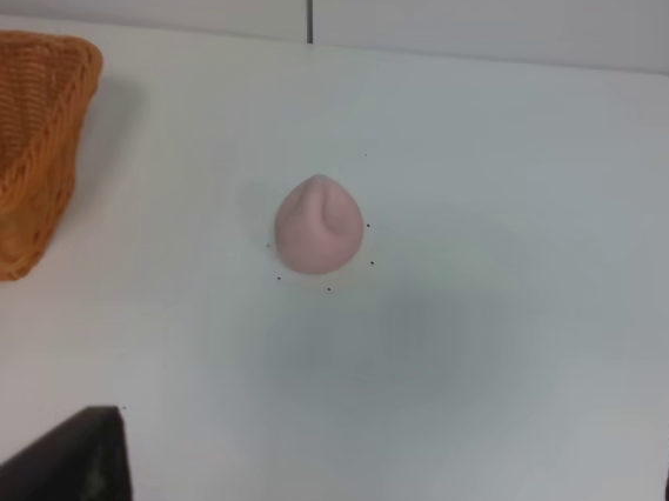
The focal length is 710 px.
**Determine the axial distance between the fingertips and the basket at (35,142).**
34.9 cm

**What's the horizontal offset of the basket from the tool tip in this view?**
left: 21.6 cm

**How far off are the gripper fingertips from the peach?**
36.3 cm

